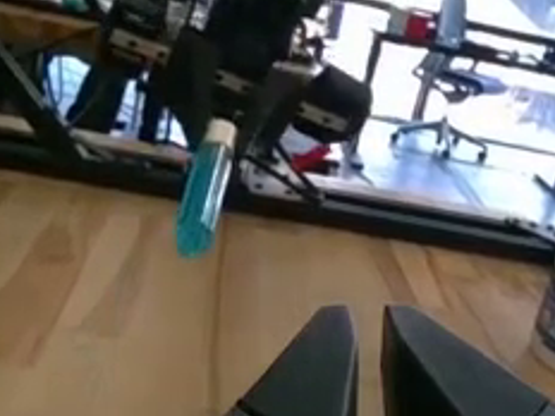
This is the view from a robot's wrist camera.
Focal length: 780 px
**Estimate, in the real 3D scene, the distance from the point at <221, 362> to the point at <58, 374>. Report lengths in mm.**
~99 mm

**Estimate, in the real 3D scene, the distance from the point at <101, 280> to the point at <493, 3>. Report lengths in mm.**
~4243 mm

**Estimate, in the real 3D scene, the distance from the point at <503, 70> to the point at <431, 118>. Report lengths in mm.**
~465 mm

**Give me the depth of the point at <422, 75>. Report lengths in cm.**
~421.9 cm

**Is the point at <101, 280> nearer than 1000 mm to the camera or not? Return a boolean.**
true

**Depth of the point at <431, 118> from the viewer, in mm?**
~4363 mm

